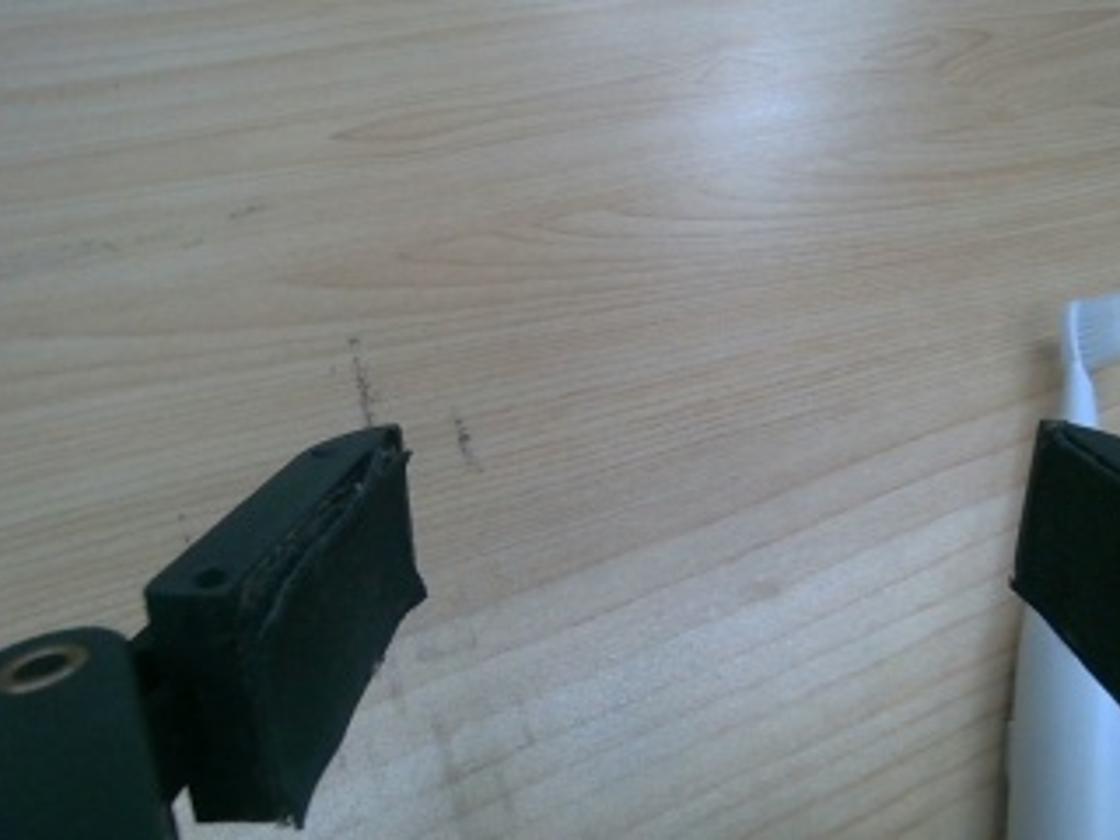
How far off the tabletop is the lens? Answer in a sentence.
The camera is at 16.4 cm.
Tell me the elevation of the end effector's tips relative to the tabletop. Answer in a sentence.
The tips are 6.5 cm up.
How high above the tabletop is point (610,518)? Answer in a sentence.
It's 0.0 cm up.
